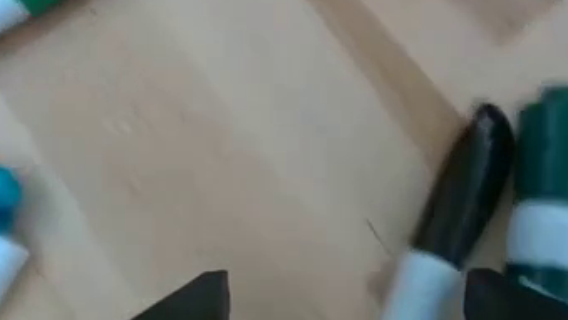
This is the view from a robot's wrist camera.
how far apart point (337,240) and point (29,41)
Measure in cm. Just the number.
9.4
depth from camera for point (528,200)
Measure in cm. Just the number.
11.2
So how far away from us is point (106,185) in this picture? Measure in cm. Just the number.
13.2
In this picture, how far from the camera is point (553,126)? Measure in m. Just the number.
0.114
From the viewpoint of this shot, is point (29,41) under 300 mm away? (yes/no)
yes
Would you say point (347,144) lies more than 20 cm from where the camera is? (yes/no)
no
